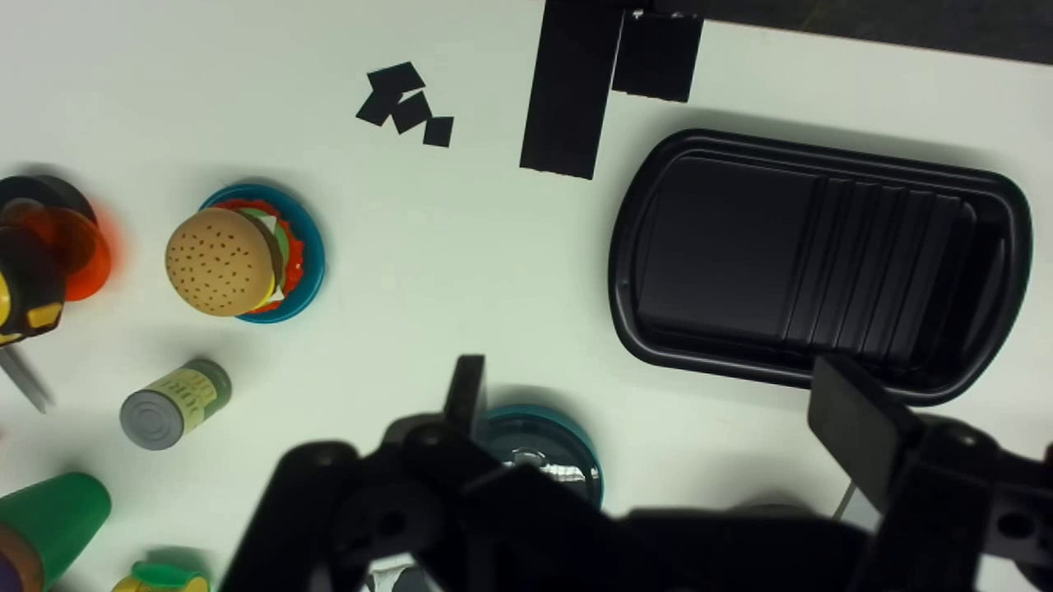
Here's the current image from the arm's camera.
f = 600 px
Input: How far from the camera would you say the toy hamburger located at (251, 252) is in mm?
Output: 371 mm, roughly.
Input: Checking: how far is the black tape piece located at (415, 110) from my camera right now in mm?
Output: Depth: 402 mm.
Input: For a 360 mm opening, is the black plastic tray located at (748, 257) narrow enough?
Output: Yes.
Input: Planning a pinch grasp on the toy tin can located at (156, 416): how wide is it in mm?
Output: My estimate is 40 mm.
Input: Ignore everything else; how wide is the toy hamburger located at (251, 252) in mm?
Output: 93 mm wide.
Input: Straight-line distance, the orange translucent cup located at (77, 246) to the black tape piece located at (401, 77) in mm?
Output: I get 255 mm.
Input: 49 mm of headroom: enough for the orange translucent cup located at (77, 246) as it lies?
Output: Yes.
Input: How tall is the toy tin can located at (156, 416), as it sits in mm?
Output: I'd say 63 mm.
